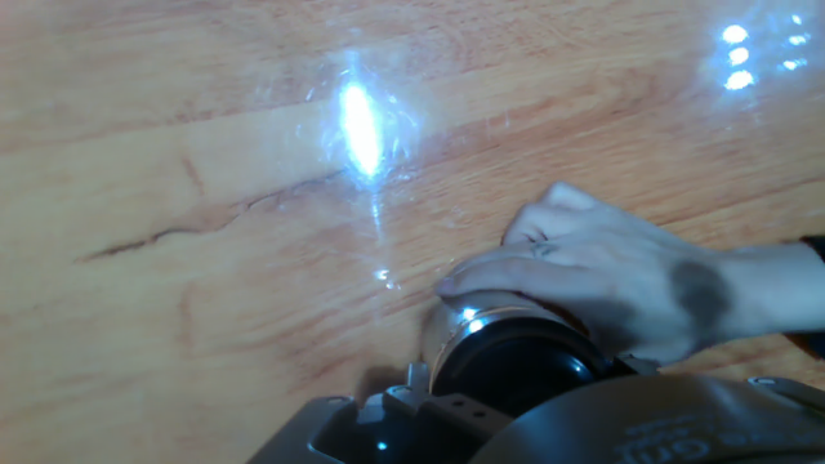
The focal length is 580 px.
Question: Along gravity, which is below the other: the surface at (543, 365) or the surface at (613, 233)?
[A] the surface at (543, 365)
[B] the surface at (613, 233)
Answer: B

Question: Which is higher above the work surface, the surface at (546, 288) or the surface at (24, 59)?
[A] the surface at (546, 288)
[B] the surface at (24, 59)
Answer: A

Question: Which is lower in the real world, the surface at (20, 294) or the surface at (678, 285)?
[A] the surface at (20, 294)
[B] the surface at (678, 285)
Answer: A

